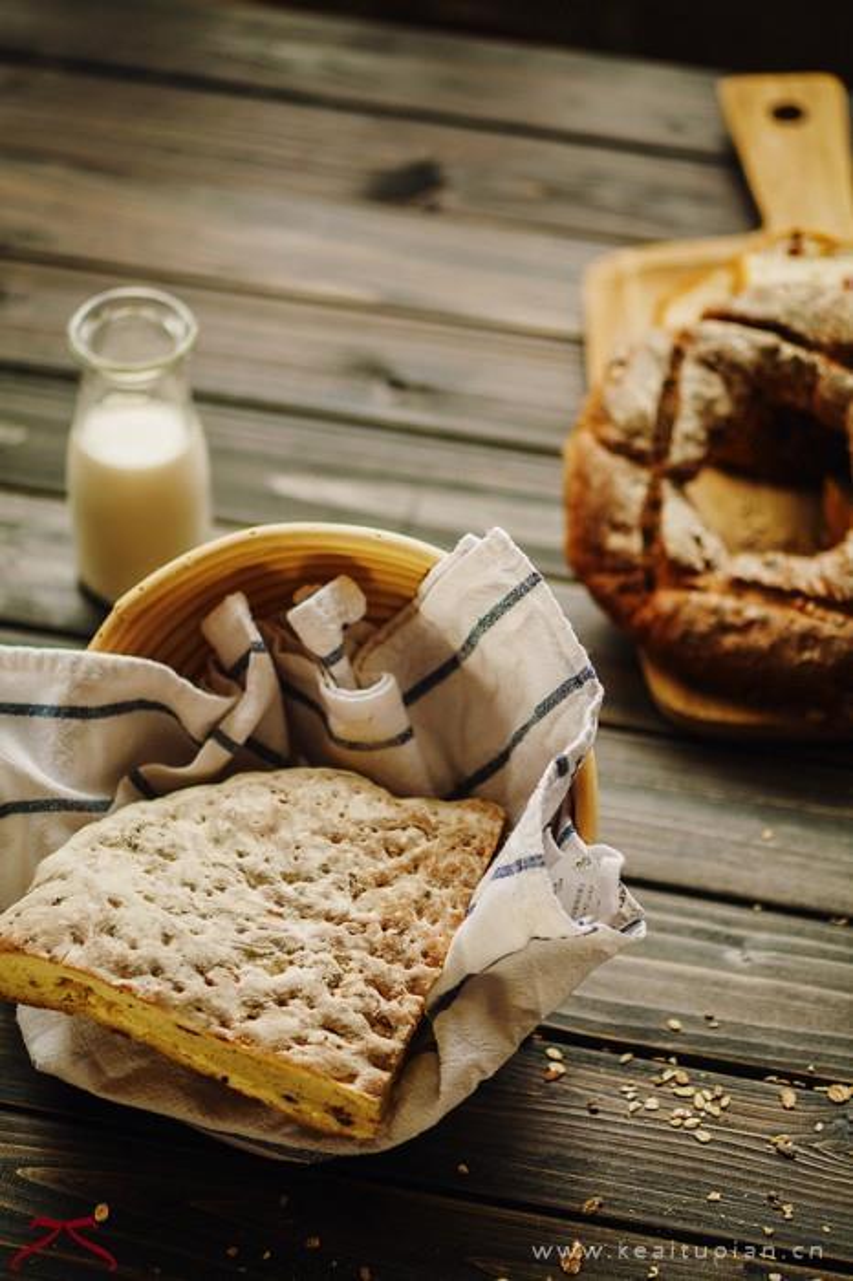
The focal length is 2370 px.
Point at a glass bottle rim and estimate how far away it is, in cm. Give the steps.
Position in the image: (129, 297)
Opposite edges: (68, 333), (196, 324)
Size in the image = sqrt((196 - 68)^2 + (333 - 324)^2) = 128 px
Actual size: about 5.6 cm
Distance = focal length * actual size / size in the image = 2370 * 5.6 / 128 = 103.7 cm
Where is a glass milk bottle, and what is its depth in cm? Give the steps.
Position in the image: (134, 438)
Opposite edges: (119, 595), (134, 288)
Size in the image = sqrt((134 - 119)^2 + (595 - 288)^2) = 307 px
Actual size: about 13.6 cm
Distance = focal length * actual size / size in the image = 2370 * 13.6 / 307 = 105.0 cm
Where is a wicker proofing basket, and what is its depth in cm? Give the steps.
Position in the image: (269, 590)
Opposite edges: (149, 575), (592, 754)
Size in the image = sqrt((592 - 149)^2 + (754 - 575)^2) = 478 px
Actual size: about 18.7 cm
Distance = focal length * actual size / size in the image = 2370 * 18.7 / 478 = 92.7 cm
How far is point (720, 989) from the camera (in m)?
0.959
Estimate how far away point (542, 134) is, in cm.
135.1
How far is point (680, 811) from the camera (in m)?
1.025
